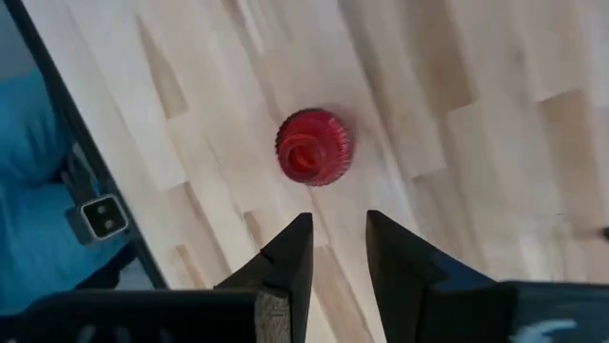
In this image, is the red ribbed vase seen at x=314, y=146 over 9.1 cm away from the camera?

yes

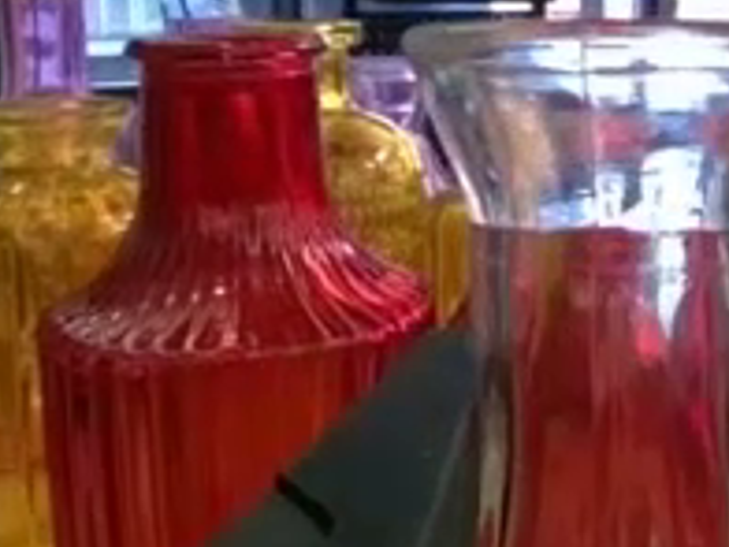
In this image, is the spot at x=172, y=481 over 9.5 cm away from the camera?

yes

